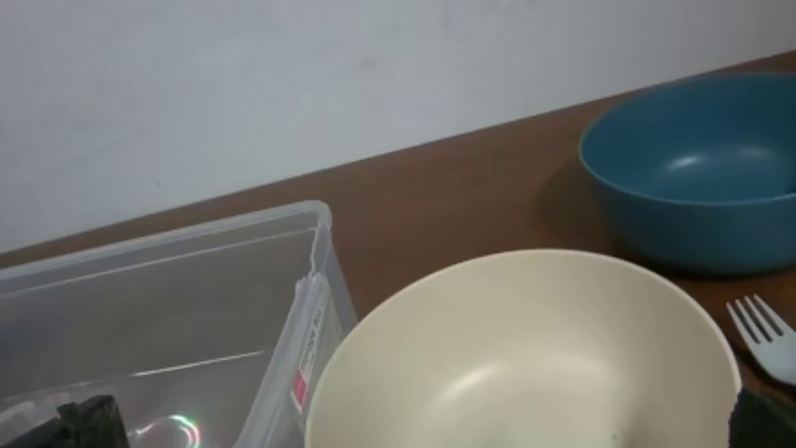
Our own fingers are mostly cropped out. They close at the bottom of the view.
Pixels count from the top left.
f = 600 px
**Is the gap between the fingertips and the blue bowl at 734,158 smaller than 30cm?**
no

**Quick sanity check: is the container at 187,320 closer than 60cm to the end effector tips?**
yes

